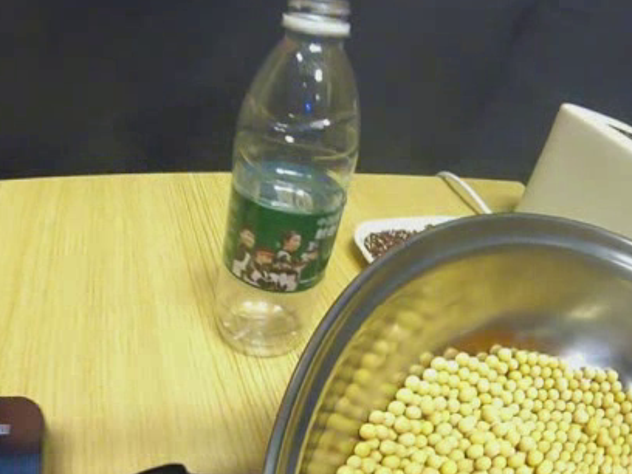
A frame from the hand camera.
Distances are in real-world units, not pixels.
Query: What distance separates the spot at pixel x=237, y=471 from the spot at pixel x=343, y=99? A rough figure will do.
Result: Around 0.18 meters.
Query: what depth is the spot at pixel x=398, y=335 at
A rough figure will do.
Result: Around 0.19 meters.
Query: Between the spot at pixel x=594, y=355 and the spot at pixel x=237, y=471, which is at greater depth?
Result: The spot at pixel x=594, y=355.
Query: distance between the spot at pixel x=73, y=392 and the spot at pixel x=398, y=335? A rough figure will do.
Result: Around 0.15 meters.
